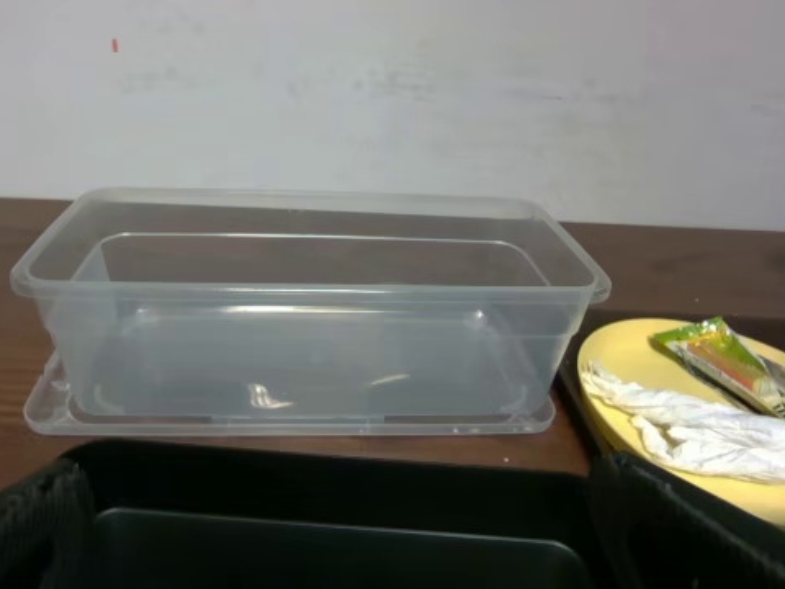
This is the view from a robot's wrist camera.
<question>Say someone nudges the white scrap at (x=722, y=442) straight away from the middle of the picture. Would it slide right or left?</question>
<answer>Right.</answer>
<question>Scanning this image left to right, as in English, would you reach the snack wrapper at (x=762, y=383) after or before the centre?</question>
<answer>After.</answer>
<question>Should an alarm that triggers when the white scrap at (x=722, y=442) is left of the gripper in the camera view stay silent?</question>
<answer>Yes.</answer>
